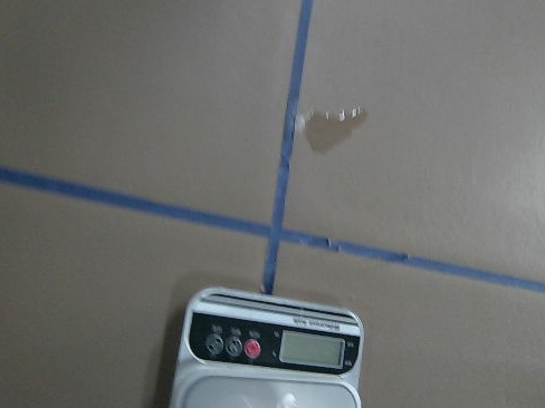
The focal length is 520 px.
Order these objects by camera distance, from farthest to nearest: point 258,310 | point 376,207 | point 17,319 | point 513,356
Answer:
1. point 513,356
2. point 376,207
3. point 258,310
4. point 17,319

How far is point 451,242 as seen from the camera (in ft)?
1.607

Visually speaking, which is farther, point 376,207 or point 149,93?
point 376,207

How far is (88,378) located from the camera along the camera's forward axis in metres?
0.366

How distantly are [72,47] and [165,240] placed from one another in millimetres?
154

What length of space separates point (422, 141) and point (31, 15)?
339 mm

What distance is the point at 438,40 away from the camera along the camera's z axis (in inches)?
19.82

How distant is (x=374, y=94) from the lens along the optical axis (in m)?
0.472

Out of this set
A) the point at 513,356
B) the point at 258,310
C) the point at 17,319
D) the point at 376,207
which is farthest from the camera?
the point at 513,356

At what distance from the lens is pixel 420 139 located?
48.6 cm

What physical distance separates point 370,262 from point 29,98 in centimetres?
29.6

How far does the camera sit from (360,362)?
41.9 cm

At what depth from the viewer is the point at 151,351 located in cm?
38.2

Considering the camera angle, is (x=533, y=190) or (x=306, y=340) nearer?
(x=306, y=340)

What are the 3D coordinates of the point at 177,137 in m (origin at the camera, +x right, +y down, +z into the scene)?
(-0.073, -0.051, 0.402)

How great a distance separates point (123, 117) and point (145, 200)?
6.3 centimetres

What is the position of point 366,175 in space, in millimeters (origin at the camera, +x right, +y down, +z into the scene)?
(84, -26, 461)

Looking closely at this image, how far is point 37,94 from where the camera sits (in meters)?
0.369

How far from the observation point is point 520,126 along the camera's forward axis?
1.759 feet

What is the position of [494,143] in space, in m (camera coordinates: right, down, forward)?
(0.226, -0.062, 0.520)

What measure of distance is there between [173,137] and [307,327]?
0.179 meters

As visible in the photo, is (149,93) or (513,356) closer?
(149,93)

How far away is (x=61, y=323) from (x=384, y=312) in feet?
0.856
